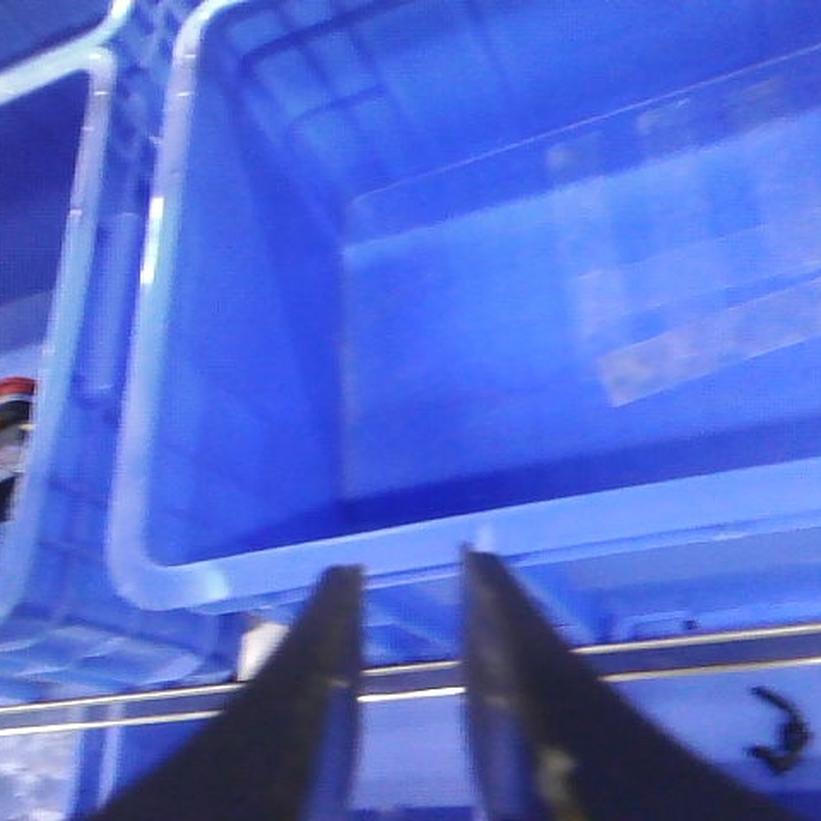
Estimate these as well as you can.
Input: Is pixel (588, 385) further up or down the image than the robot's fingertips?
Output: In the image, pixel (588, 385) appears further up.
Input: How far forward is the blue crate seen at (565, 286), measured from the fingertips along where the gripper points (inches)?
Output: 14.8in forward.
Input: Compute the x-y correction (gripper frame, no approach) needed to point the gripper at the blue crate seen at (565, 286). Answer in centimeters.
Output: To center the blue crate seen at (565, 286) on the tool axis, the gripper moves 9.2cm to the right and 4.3cm down.
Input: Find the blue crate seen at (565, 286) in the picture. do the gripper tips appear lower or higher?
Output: The gripper tips are lower in the picture.
